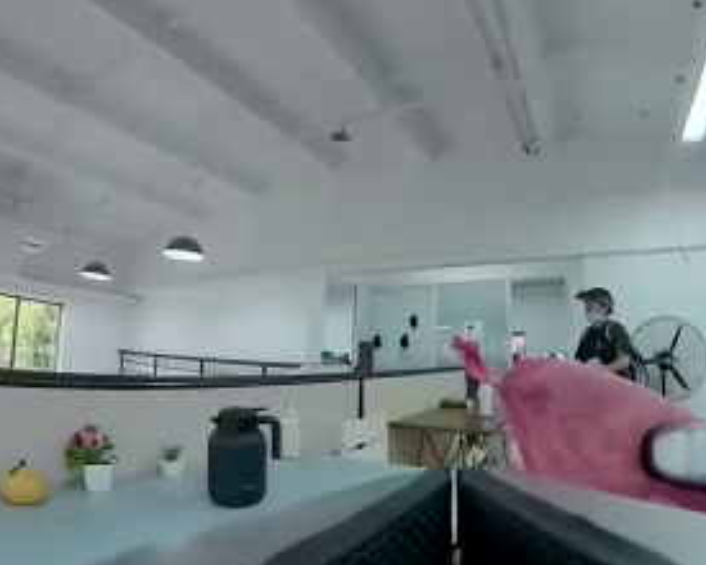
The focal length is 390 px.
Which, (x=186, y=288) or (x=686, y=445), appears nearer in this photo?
(x=686, y=445)

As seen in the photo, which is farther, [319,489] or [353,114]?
[353,114]

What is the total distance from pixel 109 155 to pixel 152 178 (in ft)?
2.32

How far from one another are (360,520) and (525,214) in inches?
170.90

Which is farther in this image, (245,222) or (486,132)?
(245,222)

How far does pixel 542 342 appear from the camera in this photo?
15.766ft

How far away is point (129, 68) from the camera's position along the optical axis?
11.281 feet

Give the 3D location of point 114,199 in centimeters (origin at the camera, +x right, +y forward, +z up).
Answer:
(-349.3, 538.7, 117.2)

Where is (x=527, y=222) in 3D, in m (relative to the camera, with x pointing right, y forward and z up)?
(1.880, 3.888, 0.671)

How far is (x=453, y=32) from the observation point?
2705mm

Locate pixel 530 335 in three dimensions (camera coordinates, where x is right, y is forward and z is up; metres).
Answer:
(2.425, 4.944, -0.749)

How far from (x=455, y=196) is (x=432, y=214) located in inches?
13.87

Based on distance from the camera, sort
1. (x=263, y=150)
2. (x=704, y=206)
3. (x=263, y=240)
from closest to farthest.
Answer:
(x=704, y=206) < (x=263, y=150) < (x=263, y=240)

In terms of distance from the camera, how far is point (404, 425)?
2101mm

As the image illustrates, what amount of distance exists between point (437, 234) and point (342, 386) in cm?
302.0

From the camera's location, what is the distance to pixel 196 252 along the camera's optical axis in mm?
4831

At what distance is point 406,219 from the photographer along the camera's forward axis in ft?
15.37

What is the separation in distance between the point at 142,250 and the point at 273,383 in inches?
238.98

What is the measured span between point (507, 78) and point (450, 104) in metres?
0.84

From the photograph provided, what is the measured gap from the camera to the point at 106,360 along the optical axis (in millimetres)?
5815

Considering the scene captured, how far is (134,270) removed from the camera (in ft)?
21.02

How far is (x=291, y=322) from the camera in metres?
5.45

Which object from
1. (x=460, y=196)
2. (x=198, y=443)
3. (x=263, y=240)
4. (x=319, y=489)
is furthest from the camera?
(x=263, y=240)
